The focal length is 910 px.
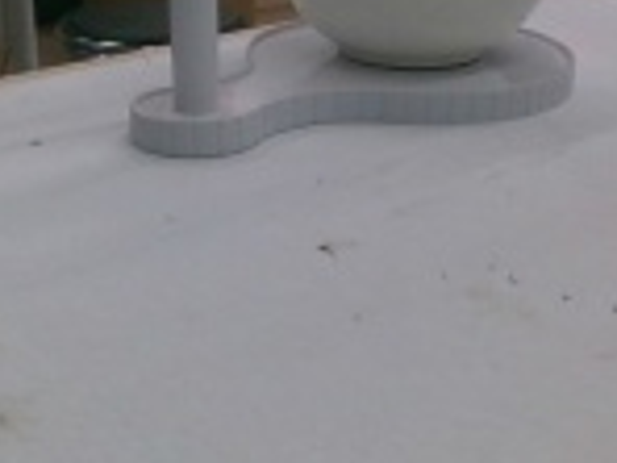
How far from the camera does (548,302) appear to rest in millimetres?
279

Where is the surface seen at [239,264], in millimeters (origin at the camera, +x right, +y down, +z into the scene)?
(-23, 10, 292)

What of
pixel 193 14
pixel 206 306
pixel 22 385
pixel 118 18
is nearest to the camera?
pixel 22 385

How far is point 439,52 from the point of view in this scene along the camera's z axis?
0.439 metres

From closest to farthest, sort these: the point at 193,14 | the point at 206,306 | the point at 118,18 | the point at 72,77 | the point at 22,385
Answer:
the point at 22,385 → the point at 206,306 → the point at 193,14 → the point at 72,77 → the point at 118,18

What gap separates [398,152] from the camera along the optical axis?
0.388m

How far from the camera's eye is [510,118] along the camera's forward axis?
43.0cm

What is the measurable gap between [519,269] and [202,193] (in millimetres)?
118

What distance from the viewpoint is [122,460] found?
0.670 feet

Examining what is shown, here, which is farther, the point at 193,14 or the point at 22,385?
the point at 193,14

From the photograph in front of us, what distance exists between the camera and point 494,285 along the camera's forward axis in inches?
11.28

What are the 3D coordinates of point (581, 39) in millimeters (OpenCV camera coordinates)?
(168, -120, 581)

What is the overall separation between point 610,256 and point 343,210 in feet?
0.295

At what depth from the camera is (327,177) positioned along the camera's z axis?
0.360 metres

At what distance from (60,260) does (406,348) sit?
115 millimetres

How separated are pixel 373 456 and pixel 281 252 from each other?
103 mm

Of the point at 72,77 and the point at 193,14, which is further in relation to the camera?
the point at 72,77

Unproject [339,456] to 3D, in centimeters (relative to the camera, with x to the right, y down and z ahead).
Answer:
(0.6, 5.1, 21.0)

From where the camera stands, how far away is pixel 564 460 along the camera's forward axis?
0.213 meters

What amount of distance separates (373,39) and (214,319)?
216mm

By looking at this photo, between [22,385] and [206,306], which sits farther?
[206,306]

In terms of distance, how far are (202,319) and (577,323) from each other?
10.6cm

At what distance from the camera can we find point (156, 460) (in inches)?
8.07
